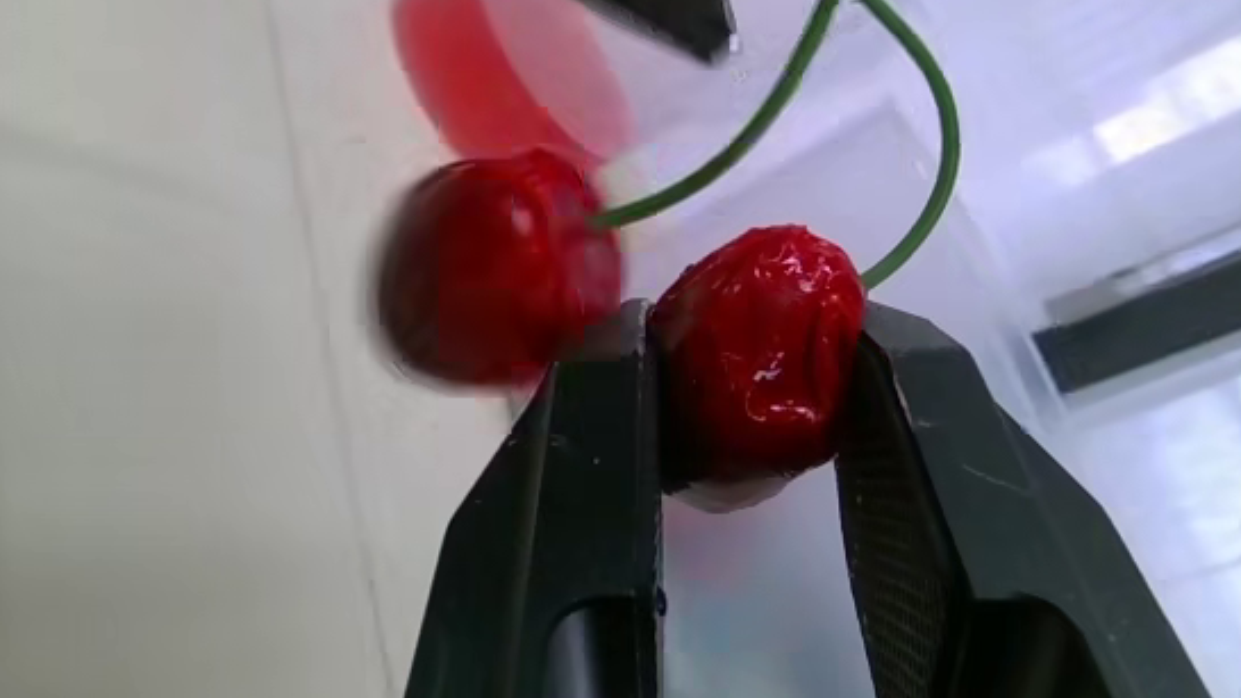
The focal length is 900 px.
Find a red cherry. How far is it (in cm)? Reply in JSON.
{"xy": [498, 269], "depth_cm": 9.1}
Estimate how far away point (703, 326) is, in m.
0.084
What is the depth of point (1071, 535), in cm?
6.2
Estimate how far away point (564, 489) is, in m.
0.065
